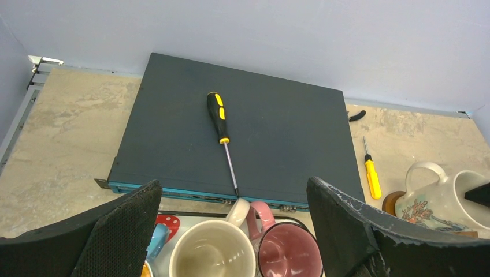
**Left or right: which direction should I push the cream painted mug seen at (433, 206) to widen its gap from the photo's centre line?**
Right.

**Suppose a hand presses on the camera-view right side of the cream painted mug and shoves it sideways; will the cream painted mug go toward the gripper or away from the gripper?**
Toward the gripper.

